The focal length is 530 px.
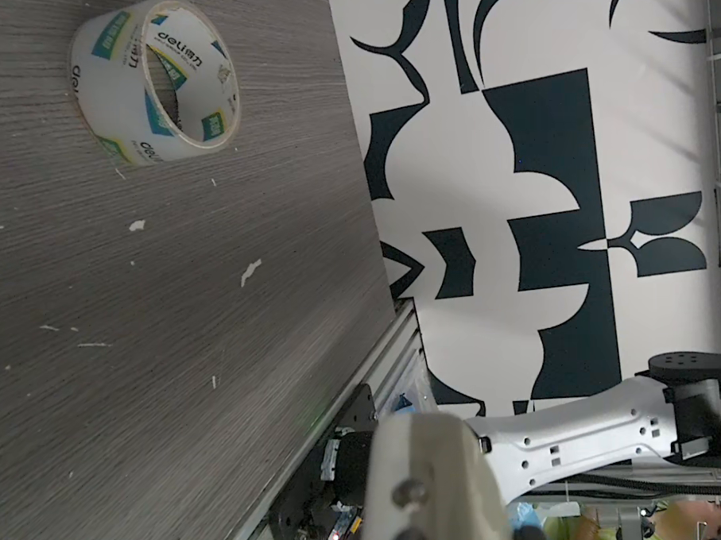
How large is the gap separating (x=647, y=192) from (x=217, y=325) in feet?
1.76

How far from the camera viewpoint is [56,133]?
0.31 metres

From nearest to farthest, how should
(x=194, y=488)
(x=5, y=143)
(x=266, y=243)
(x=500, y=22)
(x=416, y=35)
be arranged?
(x=5, y=143) < (x=194, y=488) < (x=266, y=243) < (x=500, y=22) < (x=416, y=35)

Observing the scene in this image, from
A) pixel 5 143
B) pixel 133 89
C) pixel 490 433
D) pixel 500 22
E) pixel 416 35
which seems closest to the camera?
pixel 5 143

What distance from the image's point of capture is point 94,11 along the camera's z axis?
1.120 ft

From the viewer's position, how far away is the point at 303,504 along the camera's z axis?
1.533ft

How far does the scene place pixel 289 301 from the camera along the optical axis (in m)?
0.50

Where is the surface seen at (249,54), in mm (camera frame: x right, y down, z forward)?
(-93, -178, 485)

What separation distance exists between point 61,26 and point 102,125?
53 mm

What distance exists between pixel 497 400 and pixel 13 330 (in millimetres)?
652

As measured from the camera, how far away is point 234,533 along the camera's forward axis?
40.3 centimetres

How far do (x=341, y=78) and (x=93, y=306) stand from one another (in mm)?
434

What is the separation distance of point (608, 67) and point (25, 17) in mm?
577

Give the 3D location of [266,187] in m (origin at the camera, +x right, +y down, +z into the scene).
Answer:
(-0.077, -0.069, 0.485)

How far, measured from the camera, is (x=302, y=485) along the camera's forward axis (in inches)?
18.38

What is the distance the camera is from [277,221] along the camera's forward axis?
0.50 m

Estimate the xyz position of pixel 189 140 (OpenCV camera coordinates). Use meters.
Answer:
(-0.096, -0.071, 0.328)

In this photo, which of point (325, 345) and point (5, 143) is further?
point (325, 345)

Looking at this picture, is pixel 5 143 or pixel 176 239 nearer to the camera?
pixel 5 143

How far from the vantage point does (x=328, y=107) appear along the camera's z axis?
61.8 cm

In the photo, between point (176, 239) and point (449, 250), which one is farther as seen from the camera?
point (449, 250)

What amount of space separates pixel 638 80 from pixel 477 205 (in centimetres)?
24.9

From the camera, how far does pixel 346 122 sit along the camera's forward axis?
25.97 inches
